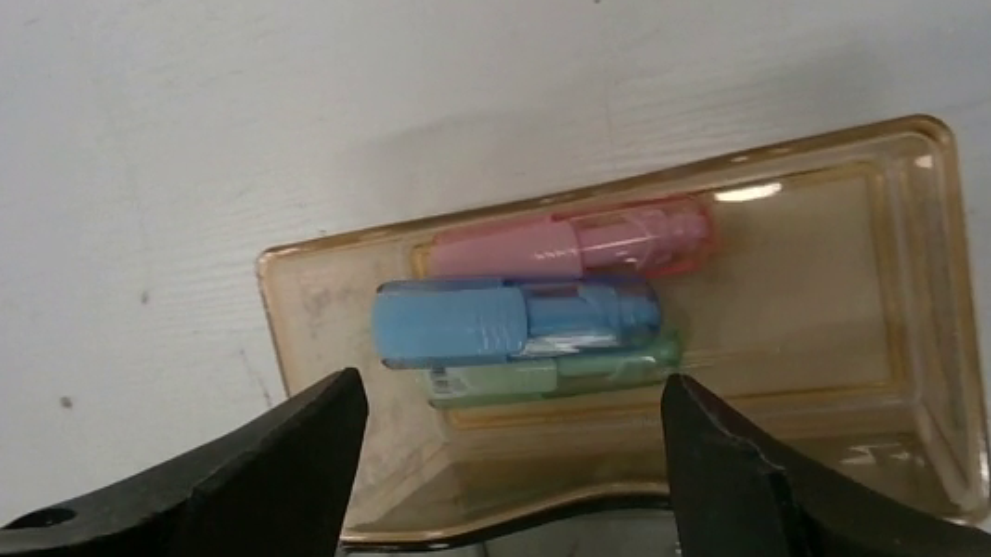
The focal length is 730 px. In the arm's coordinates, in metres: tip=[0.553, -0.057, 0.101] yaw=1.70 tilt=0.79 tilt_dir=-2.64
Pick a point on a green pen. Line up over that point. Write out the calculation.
Green pen: pixel (572, 375)
Going straight down, the gripper lands at: (594, 334)
Offset right in the image ≈ -0.009 m
Offset up in the image ≈ -0.015 m
Image right, in the arm's axes = (cos(yaw), sin(yaw)) = (cos(1.70), sin(1.70)) = (-0.129, 0.992)
Image up, in the arm's axes = (-sin(yaw), cos(yaw)) = (-0.992, -0.129)
Move = offset right * image right + offset up * image up = -0.009 * (-0.129, 0.992) + (-0.015) * (-0.992, -0.129) = (0.016, -0.007) m
Goal = tip + move = (0.553, -0.057) + (0.016, -0.007) = (0.569, -0.064) m
Distance to move = sqrt(0.016^2 + (-0.007)^2) = 0.017 m
Lined up before the move (within 0.02 m)? 0.017 < 0.02, so yes
